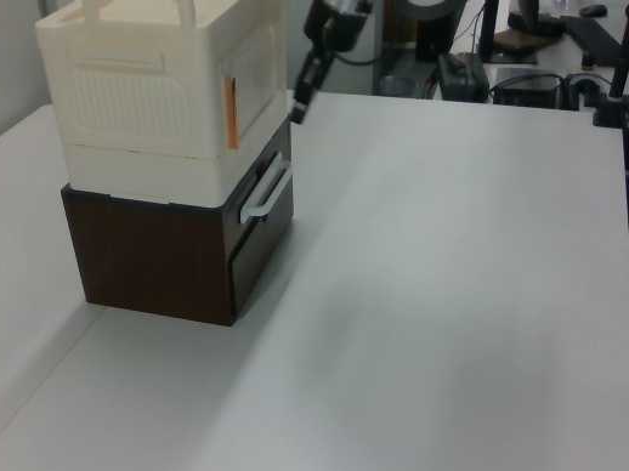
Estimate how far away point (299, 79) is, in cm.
98.4
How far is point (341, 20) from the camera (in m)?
0.94
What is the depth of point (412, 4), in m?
0.82
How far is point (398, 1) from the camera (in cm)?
83.0
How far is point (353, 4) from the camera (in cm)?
92.4
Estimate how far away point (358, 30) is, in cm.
96.7
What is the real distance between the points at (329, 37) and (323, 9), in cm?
3.5
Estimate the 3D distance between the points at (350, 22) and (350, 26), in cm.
0.5
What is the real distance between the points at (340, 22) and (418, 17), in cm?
13.3
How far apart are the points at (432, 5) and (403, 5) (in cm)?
3.3
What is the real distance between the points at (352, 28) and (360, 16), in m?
0.03
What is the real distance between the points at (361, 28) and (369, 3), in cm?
4.5
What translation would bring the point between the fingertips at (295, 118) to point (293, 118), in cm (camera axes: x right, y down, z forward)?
-0.4, 0.1, -0.6
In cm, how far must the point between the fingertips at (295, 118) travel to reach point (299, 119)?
1.6
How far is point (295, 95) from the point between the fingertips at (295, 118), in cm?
6.1
